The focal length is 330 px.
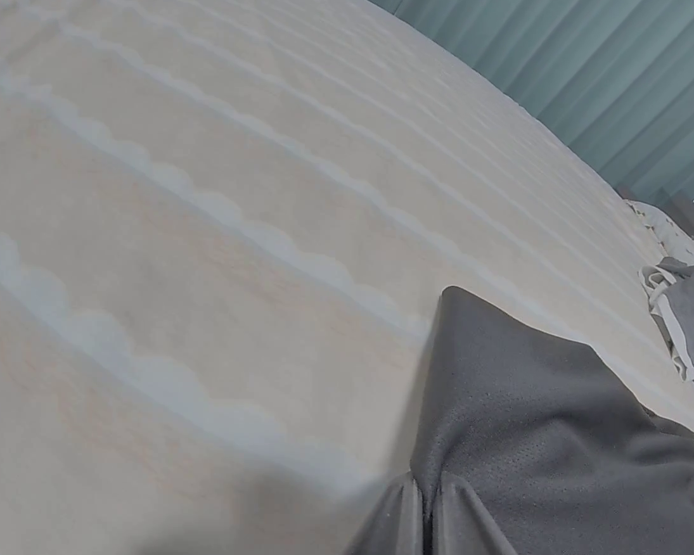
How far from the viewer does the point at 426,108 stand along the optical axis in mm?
379

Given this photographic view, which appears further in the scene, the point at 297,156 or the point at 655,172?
the point at 655,172

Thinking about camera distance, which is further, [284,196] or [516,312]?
[516,312]

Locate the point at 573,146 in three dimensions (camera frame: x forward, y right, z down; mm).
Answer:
(1278, 1033, -658)

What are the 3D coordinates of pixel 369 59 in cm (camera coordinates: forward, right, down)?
(41.5, 1.9, -30.0)

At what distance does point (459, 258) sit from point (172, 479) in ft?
0.62

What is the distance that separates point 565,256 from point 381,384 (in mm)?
280

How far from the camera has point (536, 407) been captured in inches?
4.92

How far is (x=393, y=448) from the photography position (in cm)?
11.2

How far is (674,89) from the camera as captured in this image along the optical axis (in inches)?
35.02

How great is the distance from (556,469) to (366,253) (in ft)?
0.46

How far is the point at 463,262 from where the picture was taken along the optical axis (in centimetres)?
20.6

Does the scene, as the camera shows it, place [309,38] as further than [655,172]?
No

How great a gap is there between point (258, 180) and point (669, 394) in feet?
1.44

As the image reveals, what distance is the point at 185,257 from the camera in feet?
0.43

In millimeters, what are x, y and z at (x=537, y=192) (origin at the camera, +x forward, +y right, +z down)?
(390, 249, -121)

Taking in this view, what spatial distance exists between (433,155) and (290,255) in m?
0.20

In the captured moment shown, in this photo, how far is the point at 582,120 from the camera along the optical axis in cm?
118.4

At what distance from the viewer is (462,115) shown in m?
0.45

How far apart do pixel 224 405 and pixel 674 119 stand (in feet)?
6.27

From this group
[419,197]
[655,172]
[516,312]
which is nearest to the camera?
[516,312]

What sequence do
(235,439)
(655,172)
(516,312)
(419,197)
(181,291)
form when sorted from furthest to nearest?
(655,172) > (419,197) > (516,312) > (181,291) > (235,439)

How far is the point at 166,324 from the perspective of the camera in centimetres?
11.1
